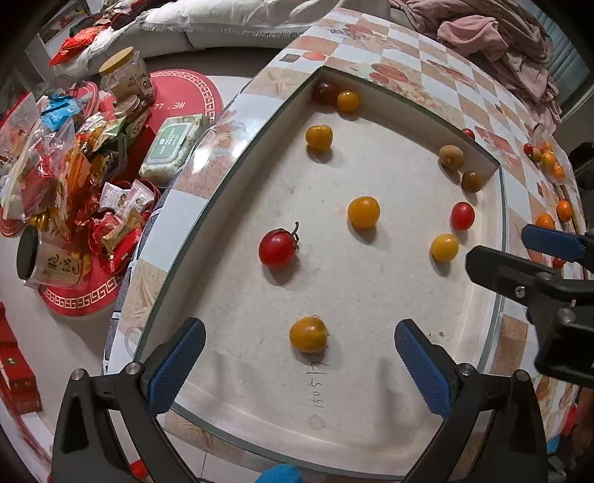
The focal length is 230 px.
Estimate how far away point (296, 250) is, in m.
0.150
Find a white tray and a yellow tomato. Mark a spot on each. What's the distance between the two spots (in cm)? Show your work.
White tray: pixel (371, 401), depth ≈ 12.7 cm
Yellow tomato: pixel (309, 334), depth ≈ 11.9 cm
Gap in the image plane ≈ 7.1 cm
Depth gap = 12.7 - 11.9 = 0.8 cm
Straight-line distance = sqrt(gap in the image plane^2 + depth gap^2) = sqrt(7.1^2 + 0.8^2) = 7.1 cm
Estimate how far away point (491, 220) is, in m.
0.156
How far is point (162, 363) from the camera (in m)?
0.066
